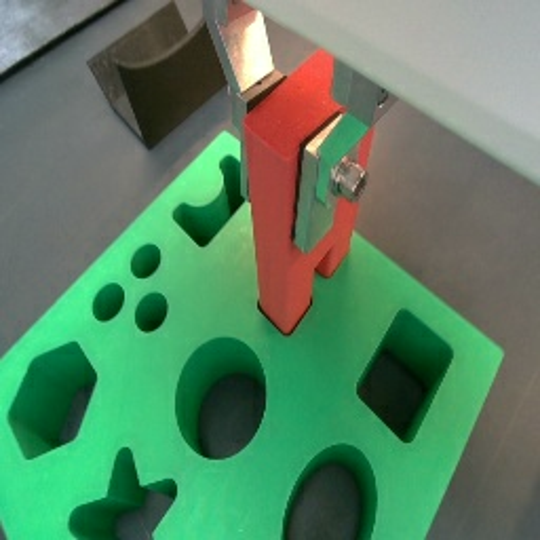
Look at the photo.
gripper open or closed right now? Closed on a red block
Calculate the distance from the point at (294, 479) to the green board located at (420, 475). about 0.061 meters
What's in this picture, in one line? A robot gripper holds a red two-legged block at a green shape-sorting board on a dark grey surface.
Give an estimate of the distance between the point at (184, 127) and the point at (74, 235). about 0.137 meters
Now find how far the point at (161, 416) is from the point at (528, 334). about 0.247 meters
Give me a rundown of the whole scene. A gripper is holding a red block with two legs over a green board full of shaped cutouts, including round, oval, hexagonal and star-like ones. The board sits on a dark grey surface. A dark block with a curved cutout lies beyond the board's edge.
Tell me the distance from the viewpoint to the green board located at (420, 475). about 0.157 meters
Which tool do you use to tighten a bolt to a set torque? A torque wrench
